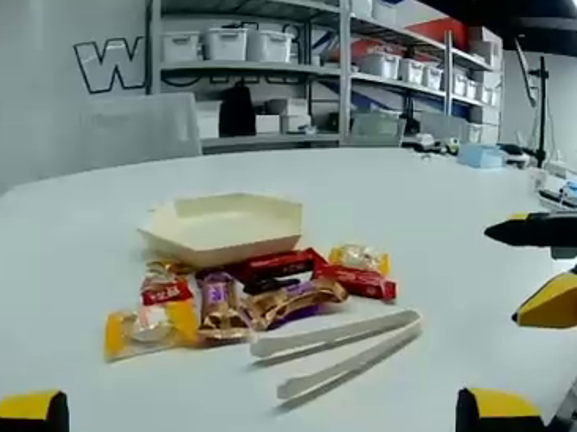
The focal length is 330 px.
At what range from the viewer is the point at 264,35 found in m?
2.17

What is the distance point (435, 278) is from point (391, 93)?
11.149ft

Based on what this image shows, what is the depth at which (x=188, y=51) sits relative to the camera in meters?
2.03

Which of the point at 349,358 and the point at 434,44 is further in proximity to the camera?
the point at 434,44

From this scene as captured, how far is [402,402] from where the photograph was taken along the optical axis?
17.9cm

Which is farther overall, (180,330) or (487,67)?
(487,67)

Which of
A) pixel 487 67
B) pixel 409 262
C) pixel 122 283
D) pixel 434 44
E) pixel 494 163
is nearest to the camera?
pixel 122 283

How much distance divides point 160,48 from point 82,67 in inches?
32.48

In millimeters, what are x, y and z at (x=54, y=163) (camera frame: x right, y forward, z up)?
(-1786, 2094, 458)

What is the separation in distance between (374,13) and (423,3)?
55.83 inches

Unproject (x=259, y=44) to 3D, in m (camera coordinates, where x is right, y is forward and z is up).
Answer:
(-0.186, 2.191, 1.248)

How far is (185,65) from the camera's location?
6.469ft

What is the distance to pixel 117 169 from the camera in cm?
97.9

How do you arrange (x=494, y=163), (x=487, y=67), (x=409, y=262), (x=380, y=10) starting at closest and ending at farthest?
(x=409, y=262)
(x=494, y=163)
(x=380, y=10)
(x=487, y=67)

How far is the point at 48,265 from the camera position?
0.34m

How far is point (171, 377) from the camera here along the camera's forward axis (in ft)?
0.64

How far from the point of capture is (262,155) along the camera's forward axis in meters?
1.16

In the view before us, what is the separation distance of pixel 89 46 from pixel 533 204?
9.500 feet

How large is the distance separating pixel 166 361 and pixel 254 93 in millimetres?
2877

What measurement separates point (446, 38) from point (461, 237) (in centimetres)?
376.0

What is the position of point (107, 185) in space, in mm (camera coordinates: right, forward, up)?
(-454, 756, 87)

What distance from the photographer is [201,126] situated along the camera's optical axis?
7.865 ft

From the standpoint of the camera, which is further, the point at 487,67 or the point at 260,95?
the point at 487,67
